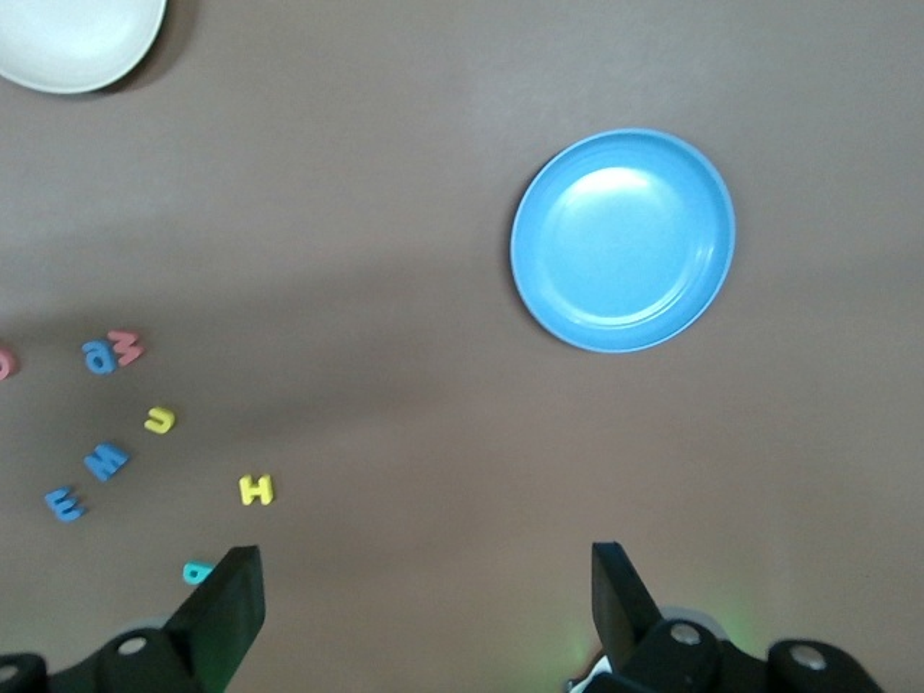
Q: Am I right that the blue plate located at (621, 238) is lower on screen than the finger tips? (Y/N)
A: N.
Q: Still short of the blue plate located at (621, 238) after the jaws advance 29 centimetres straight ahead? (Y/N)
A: Y.
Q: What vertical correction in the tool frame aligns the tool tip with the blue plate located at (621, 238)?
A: Up 0.119 metres.
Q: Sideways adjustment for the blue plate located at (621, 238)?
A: Right 0.158 metres.
